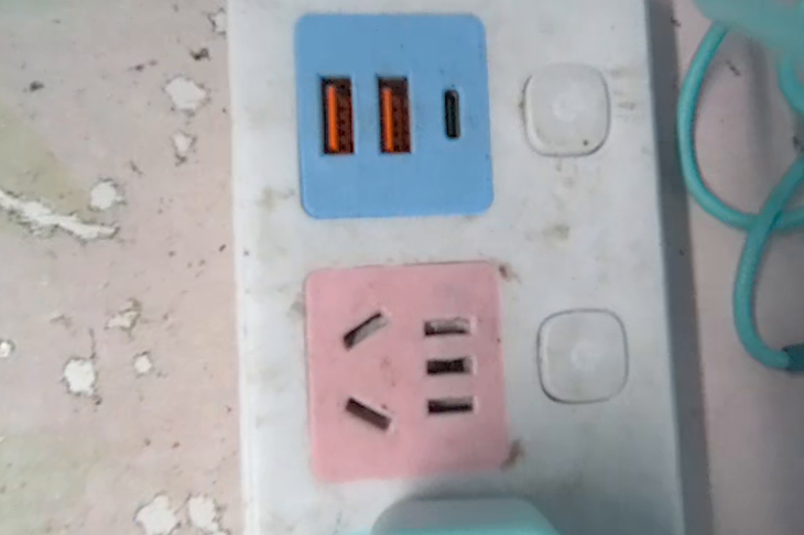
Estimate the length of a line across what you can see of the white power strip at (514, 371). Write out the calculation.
True span ≈ 7.5 cm
Endpoints: (239, 380), (672, 366)
Apparent span = √((672 - 239)² + (380 - 366)²) = 433 px
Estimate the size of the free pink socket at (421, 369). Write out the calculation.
True span ≈ 3.2 cm
Endpoints: (308, 377), (501, 364)
Apparent span = √((501 - 308)² + (377 - 364)²) = 193 px
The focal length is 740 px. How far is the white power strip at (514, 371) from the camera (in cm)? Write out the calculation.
Distance from the camera = focal length · true span / apparent span = 740 · 7.5 / 433 = 12.8 cm
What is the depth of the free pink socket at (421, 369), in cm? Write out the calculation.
Distance from the camera = focal length · true span / apparent span = 740 · 3.2 / 193 = 12.3 cm
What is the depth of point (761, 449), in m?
0.17
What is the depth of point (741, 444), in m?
0.17
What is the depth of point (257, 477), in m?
0.12
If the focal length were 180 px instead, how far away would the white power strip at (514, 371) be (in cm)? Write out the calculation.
Distance from the camera = focal length · true span / apparent span = 180 · 7.5 / 433 = 3.1 cm
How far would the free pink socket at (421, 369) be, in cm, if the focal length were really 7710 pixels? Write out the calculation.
Distance from the camera = focal length · true span / apparent span = 7710 · 3.2 / 193 = 127.8 cm
